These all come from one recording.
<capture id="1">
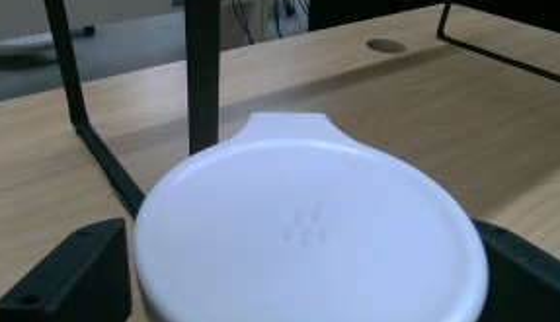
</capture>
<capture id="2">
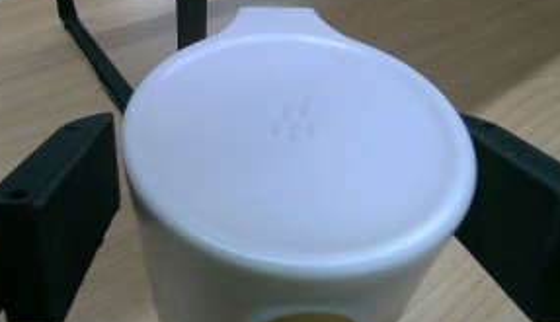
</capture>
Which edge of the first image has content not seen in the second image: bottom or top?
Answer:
Top
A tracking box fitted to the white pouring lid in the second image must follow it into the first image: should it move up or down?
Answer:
Down
